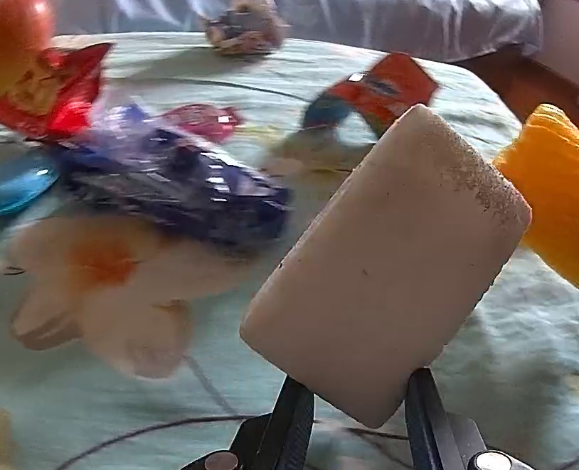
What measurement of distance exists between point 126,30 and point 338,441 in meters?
0.45

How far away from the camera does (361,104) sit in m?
0.24

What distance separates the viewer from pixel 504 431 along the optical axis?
0.435ft

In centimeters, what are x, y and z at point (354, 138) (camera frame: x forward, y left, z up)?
(27.2, -4.0, 6.1)

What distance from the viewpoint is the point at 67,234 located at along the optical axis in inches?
7.25

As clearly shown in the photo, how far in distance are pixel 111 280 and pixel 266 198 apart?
0.234 ft

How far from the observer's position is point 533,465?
0.12m

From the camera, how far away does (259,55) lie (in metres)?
0.35

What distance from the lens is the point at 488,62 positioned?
127.9 centimetres

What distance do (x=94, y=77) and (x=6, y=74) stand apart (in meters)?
0.11

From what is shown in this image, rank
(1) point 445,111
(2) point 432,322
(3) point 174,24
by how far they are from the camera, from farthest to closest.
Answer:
(3) point 174,24 > (1) point 445,111 > (2) point 432,322

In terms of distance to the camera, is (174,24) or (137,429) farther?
(174,24)

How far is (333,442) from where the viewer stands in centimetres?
12.8

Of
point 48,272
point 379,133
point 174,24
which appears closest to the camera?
point 48,272

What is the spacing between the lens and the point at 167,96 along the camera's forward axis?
286 millimetres

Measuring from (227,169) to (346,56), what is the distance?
0.26 meters

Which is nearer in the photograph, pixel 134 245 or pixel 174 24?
pixel 134 245

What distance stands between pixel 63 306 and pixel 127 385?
0.05 metres

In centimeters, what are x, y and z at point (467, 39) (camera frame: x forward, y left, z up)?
(104.1, -46.2, 54.4)

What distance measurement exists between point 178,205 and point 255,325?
0.264 feet

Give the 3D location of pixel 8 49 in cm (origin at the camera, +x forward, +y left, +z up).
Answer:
(24.5, 20.3, 13.3)

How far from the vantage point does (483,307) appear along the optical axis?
17.8 cm
